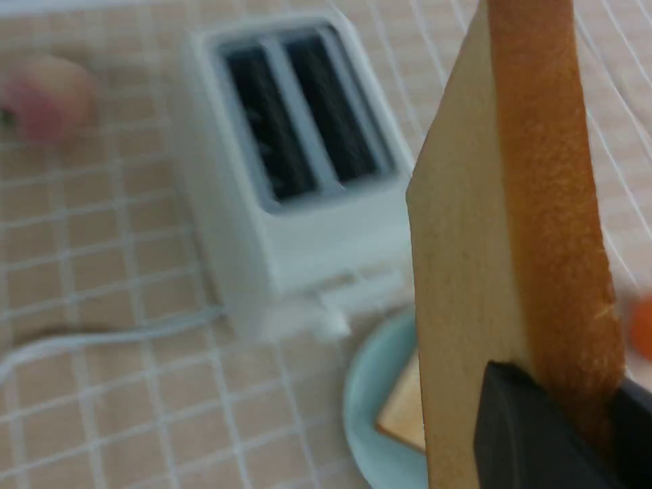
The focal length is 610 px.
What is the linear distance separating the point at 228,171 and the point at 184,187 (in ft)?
0.535

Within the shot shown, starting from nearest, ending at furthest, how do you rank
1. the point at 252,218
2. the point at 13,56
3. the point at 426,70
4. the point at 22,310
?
1. the point at 252,218
2. the point at 22,310
3. the point at 13,56
4. the point at 426,70

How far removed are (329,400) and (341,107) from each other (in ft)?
0.753

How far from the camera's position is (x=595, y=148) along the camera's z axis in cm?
69.3

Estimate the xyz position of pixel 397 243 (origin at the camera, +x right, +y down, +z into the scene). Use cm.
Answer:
(4.4, -0.1, 38.1)

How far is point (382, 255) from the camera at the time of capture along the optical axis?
0.376m

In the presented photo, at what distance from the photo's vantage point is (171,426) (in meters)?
0.453

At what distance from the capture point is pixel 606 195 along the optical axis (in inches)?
26.17

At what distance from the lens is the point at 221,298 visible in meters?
0.488

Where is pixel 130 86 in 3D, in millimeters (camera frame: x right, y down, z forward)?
(-183, -148, 573)

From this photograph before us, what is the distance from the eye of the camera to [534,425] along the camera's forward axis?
0.297ft

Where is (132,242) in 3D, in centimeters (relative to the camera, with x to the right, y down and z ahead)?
(-16.1, -0.2, 50.6)

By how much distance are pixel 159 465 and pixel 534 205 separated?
409 millimetres

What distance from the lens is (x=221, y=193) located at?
401 mm

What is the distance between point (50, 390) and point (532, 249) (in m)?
0.430

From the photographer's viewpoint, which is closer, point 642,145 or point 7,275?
point 7,275

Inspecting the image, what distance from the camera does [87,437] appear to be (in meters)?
0.436

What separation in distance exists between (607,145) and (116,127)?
0.524 m

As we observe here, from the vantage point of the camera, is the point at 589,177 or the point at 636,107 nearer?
the point at 589,177

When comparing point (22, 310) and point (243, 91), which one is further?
point (22, 310)

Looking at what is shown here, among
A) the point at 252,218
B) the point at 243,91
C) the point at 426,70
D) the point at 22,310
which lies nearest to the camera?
the point at 252,218

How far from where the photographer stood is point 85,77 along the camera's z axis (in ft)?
1.664

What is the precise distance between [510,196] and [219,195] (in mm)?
322
